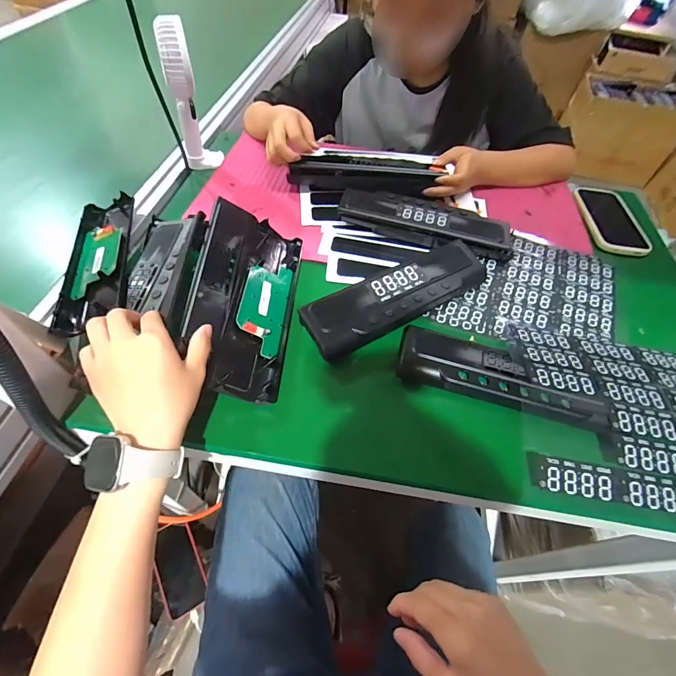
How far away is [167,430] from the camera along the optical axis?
0.290 metres

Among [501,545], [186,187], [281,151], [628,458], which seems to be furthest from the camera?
[501,545]

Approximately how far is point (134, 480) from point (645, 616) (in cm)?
88.0

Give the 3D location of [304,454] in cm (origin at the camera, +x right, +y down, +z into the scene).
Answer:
(-3.2, 11.3, 35.2)

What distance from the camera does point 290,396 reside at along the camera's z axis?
389 millimetres

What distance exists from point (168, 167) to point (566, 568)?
37.70 inches

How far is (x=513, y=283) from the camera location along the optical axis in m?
0.507

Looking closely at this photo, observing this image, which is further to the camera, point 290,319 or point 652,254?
point 652,254

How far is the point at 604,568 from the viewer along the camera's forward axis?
22.28 inches

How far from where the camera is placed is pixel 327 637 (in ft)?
1.516

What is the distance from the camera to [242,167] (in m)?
0.623

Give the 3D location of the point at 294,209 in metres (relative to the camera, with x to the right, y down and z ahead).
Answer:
(-0.067, -0.200, 0.564)

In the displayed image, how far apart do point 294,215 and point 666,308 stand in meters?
0.576

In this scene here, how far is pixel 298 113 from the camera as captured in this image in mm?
553

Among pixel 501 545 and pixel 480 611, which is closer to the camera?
pixel 480 611

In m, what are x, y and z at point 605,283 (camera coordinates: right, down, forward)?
(0.383, -0.078, 0.519)

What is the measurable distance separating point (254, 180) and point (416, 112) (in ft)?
1.091

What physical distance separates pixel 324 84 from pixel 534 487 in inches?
29.37

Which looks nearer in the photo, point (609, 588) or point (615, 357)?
point (615, 357)

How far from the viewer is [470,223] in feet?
1.720

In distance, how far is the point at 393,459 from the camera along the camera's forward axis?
0.365 meters

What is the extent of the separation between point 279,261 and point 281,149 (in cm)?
18.2

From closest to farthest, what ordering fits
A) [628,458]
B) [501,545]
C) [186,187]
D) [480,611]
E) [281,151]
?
[480,611]
[628,458]
[281,151]
[186,187]
[501,545]
